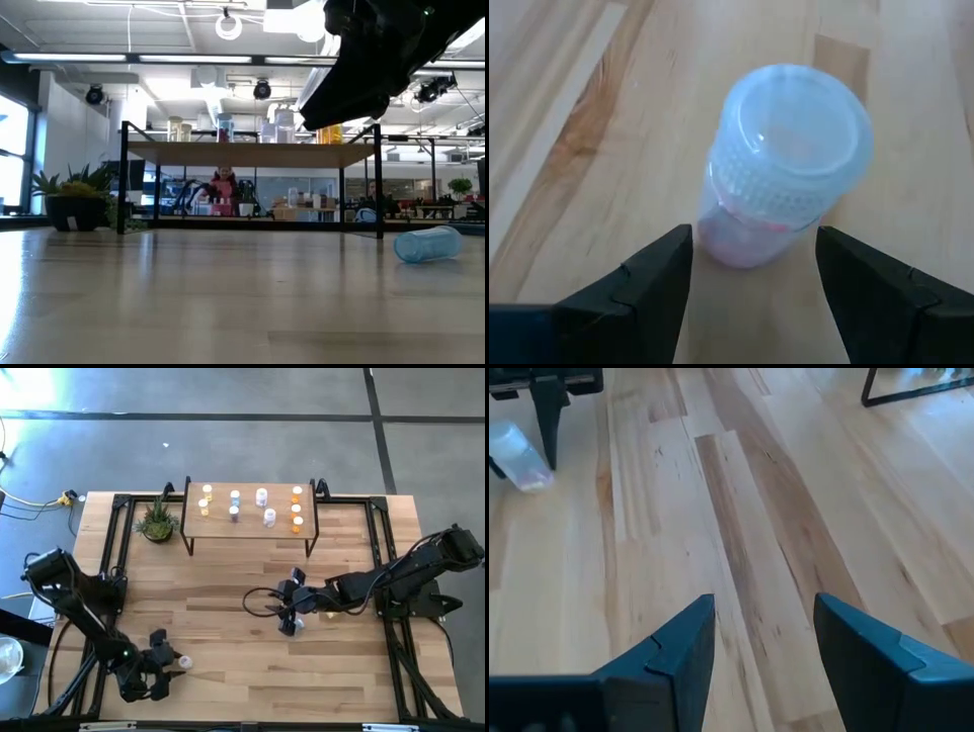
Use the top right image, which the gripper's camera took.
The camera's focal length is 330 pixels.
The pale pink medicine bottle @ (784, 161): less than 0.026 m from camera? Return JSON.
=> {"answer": false}
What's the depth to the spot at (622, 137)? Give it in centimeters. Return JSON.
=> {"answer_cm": 13.1}
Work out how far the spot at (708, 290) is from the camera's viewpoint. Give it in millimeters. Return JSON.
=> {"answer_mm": 111}
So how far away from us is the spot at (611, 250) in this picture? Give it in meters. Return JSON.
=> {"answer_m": 0.111}
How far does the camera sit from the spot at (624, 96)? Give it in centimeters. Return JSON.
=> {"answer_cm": 14.0}
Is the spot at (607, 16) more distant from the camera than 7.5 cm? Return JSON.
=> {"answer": true}
